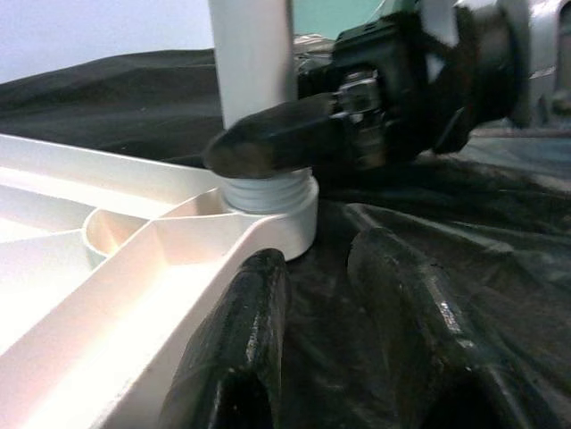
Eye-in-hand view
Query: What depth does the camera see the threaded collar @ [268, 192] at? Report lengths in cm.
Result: approx. 15.2 cm
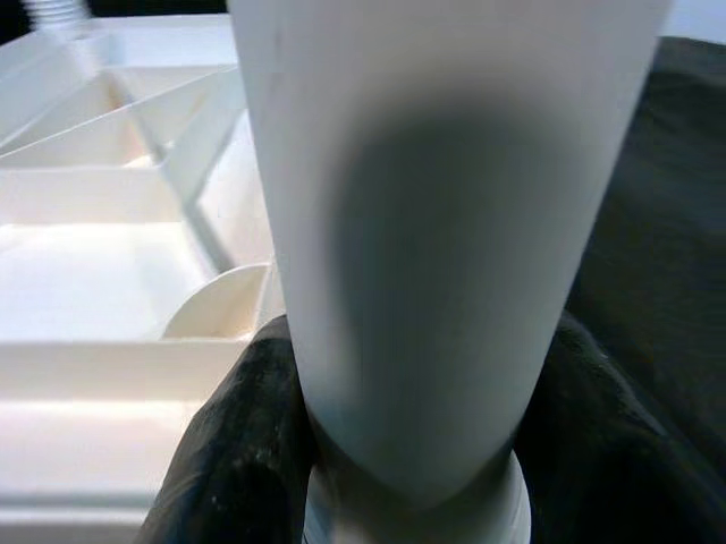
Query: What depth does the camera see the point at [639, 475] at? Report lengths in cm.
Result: approx. 5.5 cm
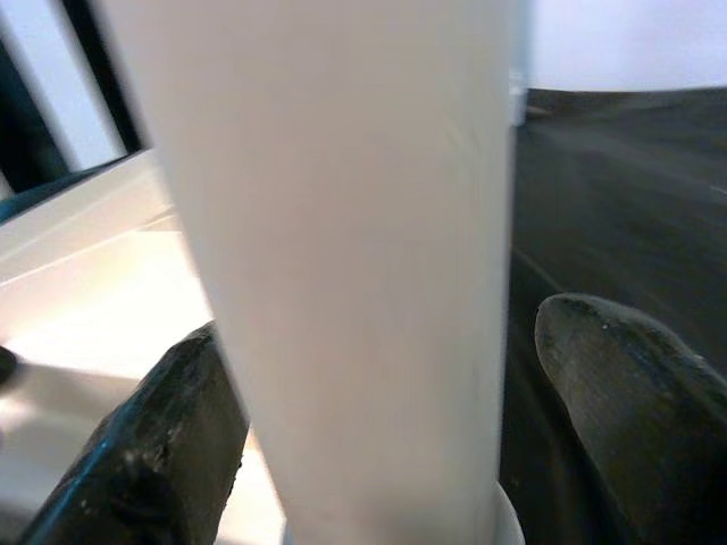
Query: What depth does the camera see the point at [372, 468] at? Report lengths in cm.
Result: approx. 6.4 cm
